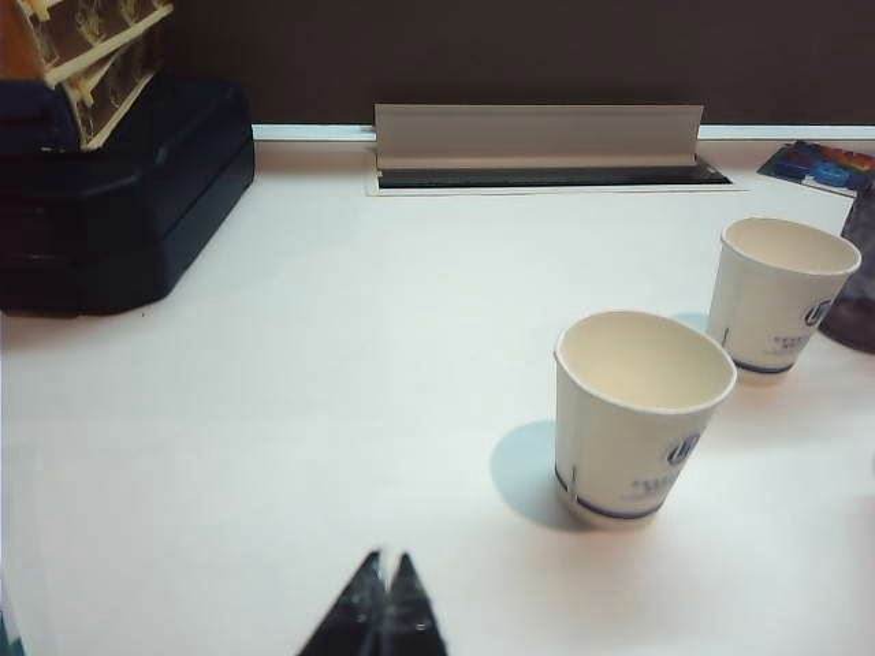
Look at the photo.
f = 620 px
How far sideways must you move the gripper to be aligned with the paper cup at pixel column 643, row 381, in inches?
4 in right
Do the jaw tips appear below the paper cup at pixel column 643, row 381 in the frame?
yes
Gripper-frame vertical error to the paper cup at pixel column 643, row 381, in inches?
4 in down
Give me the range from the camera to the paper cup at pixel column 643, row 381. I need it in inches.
roughly 12 in
